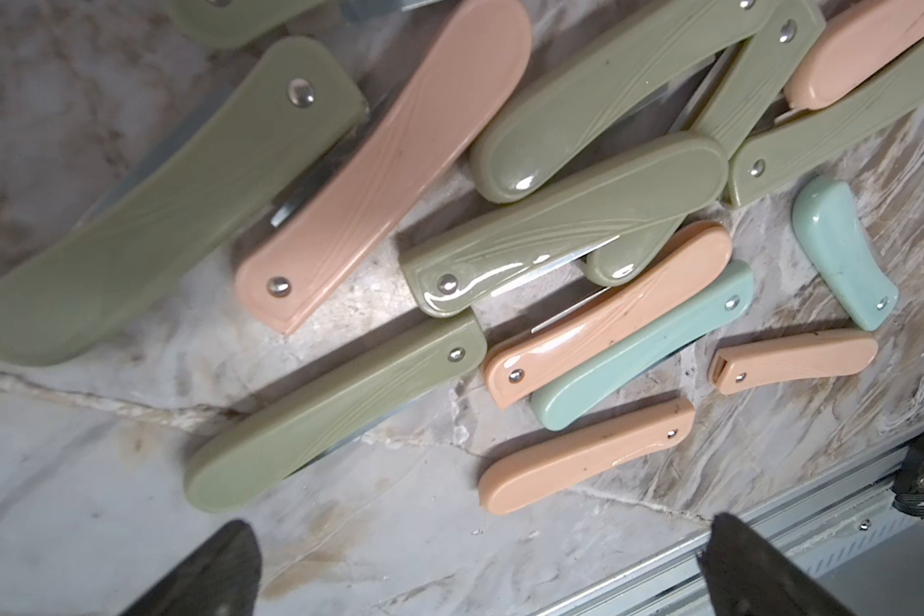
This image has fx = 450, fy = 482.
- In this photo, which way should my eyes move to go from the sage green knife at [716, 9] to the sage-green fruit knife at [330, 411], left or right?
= left
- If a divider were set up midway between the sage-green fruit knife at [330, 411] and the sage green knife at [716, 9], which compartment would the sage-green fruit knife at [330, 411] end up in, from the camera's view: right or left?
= left
